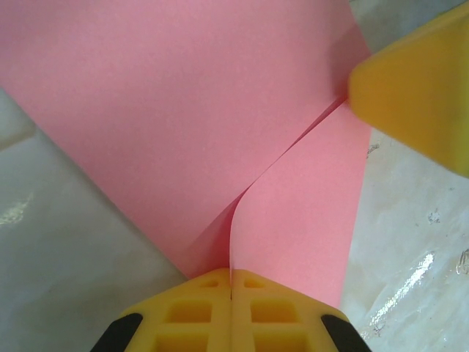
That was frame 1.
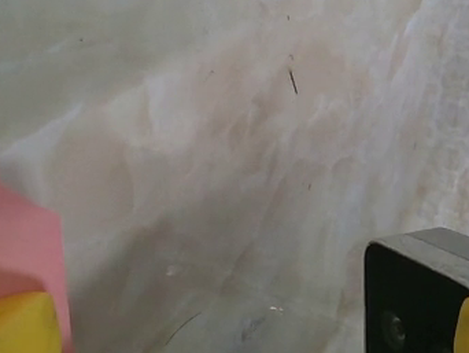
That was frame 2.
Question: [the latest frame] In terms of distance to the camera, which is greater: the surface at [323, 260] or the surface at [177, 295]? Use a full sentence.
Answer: Checking the surface at [323, 260] against the surface at [177, 295], the farther from the camera turns out to be the surface at [323, 260].

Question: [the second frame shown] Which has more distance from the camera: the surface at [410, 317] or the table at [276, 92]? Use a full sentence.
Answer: Comparing the surface at [410, 317] and the table at [276, 92], the more distant object is the table at [276, 92].

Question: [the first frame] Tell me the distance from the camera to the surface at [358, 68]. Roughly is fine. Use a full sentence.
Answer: The surface at [358, 68] appears at a camera distance of 3 inches.

